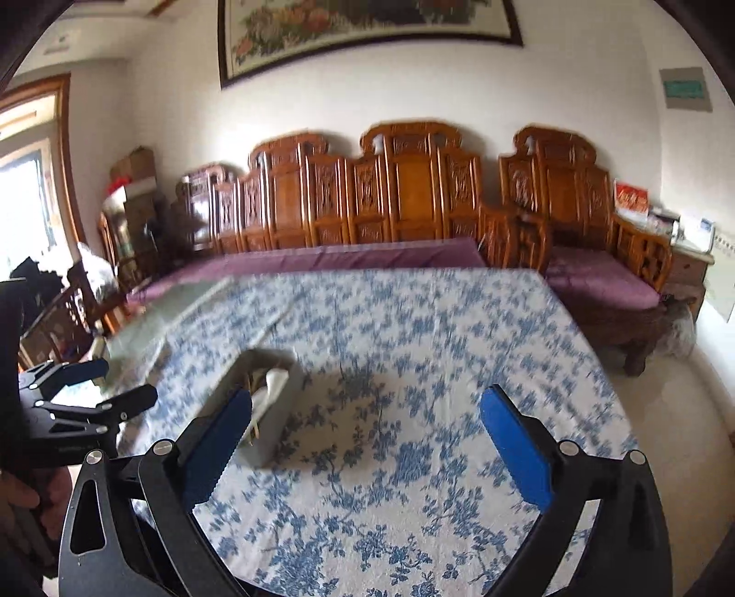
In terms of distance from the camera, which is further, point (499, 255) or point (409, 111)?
point (409, 111)

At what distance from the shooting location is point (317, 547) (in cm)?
22.9

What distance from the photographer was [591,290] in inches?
30.45

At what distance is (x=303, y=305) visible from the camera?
71.5 cm

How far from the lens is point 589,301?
2.508 feet

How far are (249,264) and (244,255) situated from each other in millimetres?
223

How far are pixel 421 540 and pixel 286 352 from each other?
1.191ft

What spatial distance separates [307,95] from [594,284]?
1680mm

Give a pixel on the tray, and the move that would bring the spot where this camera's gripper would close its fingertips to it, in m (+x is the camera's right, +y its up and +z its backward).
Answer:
(266, 444), offset (-0.135, -0.144, -0.204)

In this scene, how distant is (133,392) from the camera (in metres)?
0.137

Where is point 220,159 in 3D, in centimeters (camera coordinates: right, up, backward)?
(-96.6, 99.7, -150.3)

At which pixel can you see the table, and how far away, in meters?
(414,322), 0.596 meters

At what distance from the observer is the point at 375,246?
1385 mm

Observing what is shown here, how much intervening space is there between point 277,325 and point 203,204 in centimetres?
153.8

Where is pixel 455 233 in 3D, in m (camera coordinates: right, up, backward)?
(0.454, 0.384, -1.346)

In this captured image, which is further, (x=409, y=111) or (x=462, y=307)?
(x=409, y=111)

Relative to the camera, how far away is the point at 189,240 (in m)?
1.727

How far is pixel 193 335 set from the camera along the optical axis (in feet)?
2.123

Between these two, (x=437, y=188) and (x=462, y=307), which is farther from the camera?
(x=437, y=188)
